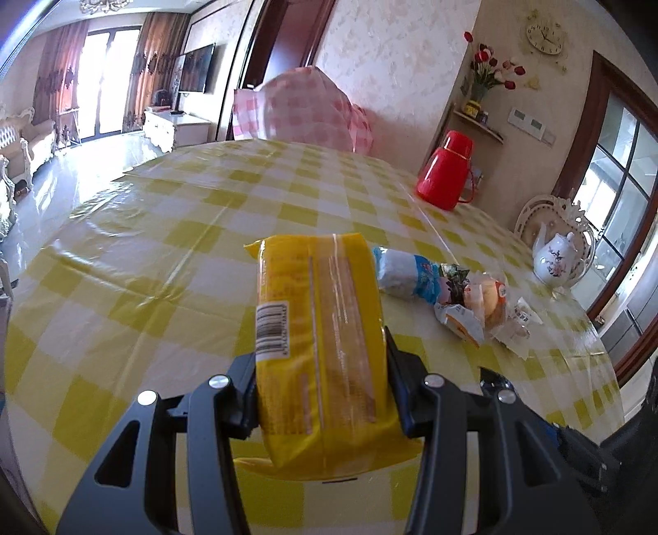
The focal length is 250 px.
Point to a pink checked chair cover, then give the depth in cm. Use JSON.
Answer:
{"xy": [300, 111], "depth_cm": 104.8}

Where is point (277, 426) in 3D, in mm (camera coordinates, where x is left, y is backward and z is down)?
(16, -70, 50)

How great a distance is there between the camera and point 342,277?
4.00 inches

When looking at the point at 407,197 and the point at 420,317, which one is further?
the point at 407,197

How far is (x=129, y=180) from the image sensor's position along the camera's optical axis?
1.037ft

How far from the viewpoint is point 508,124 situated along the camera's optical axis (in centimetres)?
102.2

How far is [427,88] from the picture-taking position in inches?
39.47

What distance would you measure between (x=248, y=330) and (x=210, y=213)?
19.2 cm

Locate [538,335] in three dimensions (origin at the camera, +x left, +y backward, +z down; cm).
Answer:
(-36.0, -31.3, 11.2)

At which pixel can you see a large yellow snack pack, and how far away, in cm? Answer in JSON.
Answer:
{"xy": [321, 329], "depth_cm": 8.8}

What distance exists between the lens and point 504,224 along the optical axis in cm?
125.5

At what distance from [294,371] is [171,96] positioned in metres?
5.112

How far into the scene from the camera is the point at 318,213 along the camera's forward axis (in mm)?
393

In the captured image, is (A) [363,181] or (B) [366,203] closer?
(B) [366,203]

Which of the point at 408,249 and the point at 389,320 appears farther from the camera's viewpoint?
the point at 408,249

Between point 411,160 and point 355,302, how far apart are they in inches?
53.98

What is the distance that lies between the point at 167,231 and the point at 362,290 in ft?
0.838

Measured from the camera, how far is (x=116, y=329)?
0.141 metres

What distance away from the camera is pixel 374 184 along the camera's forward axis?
64.0 cm
